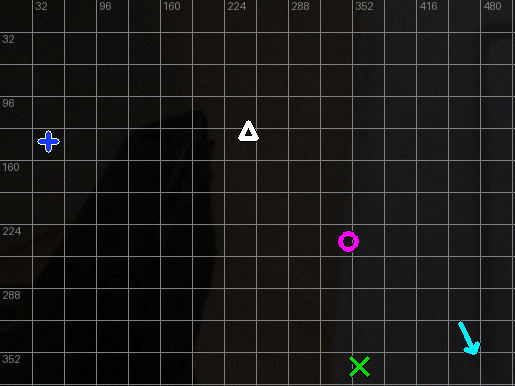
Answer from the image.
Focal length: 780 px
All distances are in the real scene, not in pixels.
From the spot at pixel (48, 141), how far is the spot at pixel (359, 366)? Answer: roughly 10.2 cm
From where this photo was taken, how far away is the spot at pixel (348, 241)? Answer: roughly 22.0 cm
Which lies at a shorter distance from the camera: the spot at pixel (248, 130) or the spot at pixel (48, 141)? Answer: the spot at pixel (48, 141)
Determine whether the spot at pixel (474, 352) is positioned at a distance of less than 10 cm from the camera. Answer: no
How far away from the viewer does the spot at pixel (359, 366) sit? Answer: roughly 20.3 cm
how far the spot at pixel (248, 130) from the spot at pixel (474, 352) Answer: roughly 10.9 cm
